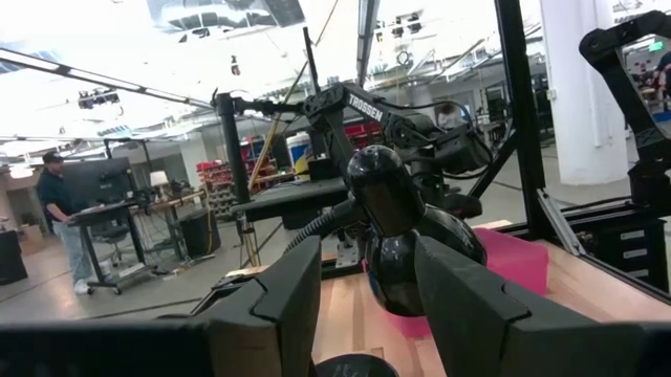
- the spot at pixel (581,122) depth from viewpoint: 332.8 centimetres
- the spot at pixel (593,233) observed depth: 79.6 centimetres
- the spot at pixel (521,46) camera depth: 65.7 centimetres
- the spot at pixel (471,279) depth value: 7.5 centimetres
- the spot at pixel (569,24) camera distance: 317.3 centimetres
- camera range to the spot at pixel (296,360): 7.1 centimetres
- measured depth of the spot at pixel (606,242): 79.4 centimetres
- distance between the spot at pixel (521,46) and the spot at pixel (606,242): 50.8 centimetres
